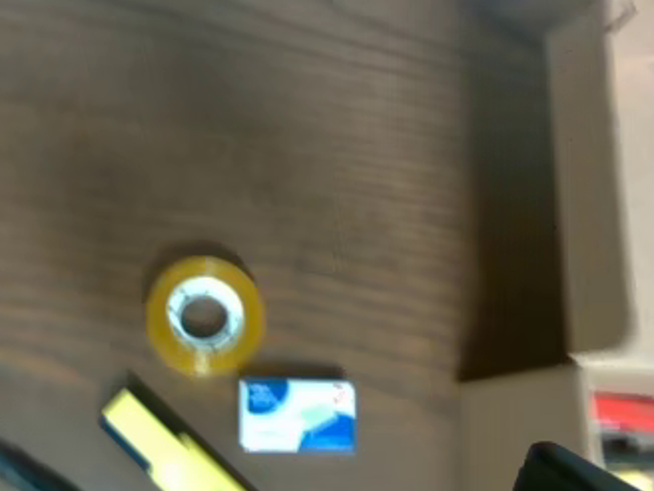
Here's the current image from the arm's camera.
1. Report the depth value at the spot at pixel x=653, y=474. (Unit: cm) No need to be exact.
Its depth is about 36 cm.
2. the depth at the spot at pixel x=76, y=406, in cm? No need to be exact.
Looks like 29 cm.
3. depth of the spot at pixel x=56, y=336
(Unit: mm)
Maybe 295 mm.
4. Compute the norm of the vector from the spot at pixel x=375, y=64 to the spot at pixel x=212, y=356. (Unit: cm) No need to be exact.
Roughly 20 cm in a straight line.
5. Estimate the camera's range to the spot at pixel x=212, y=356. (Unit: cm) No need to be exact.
It's about 30 cm away.
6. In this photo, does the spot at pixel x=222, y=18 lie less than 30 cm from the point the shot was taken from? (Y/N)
N
